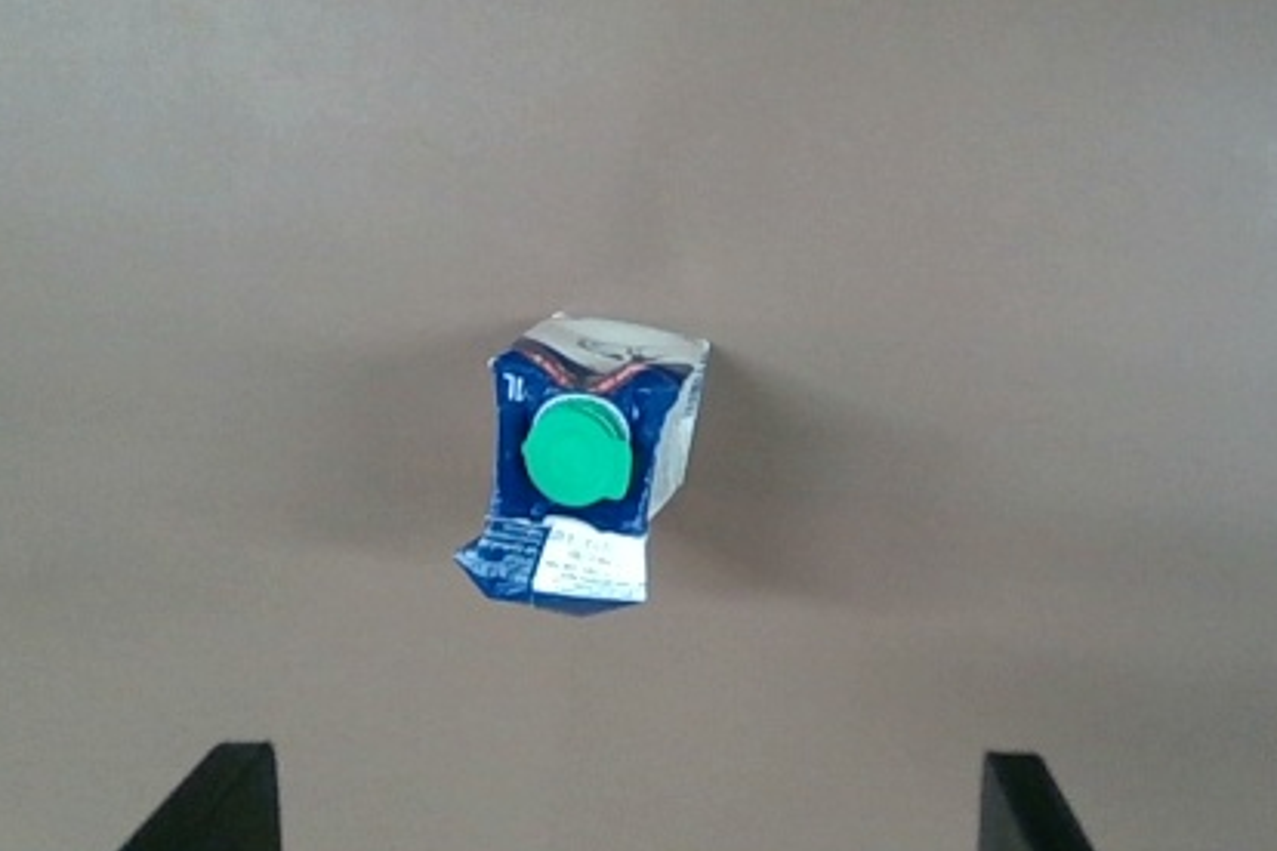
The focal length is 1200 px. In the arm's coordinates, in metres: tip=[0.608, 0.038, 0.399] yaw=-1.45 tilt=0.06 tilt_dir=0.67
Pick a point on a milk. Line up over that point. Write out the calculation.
Milk: pixel (581, 467)
Going straight down, the gripper lands at: (718, 421)
Offset right in the picture ≈ -0.036 m
Offset up in the picture ≈ 0.011 m, ignoring height (the point only appears below the landing spot because of the viewpoint)
Picture right, in the arm's axes = (cos(yaw), sin(yaw)) = (cos(-1.45), sin(-1.45)) = (0.121, -0.993)
Picture up, in the arm's axes = (-sin(yaw), cos(yaw)) = (0.993, 0.121)
Move = offset right × picture right + offset up × picture up = -0.036 × (0.121, -0.993) + 0.011 × (0.993, 0.121) = (0.007, 0.037) m
New position = tip + move = (0.608, 0.038) + (0.007, 0.037) = (0.615, 0.075) m
Length of the move = √(0.007² + 0.037²) = 0.038 m
Lined up to begin with (within 0.02 m)? 0.038 ≥ 0.02, so no
